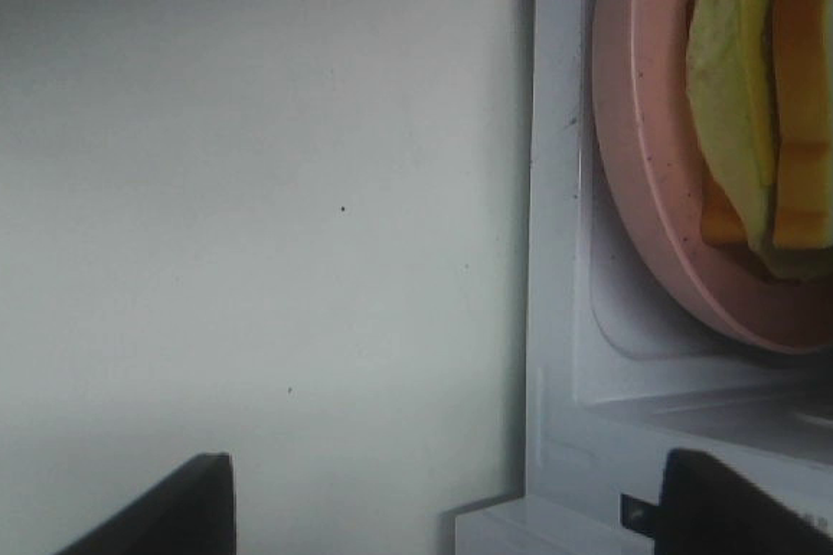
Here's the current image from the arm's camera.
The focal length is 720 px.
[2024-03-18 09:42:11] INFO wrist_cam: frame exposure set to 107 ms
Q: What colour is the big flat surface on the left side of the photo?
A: It is a pale greyish white.
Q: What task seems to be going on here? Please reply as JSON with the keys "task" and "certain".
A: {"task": "possibly handling the food or its round dish with a gripper", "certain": false}
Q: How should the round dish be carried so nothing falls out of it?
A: Keep it level
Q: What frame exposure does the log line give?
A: 107 ms
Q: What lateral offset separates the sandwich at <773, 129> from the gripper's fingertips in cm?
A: 13 cm to the right.
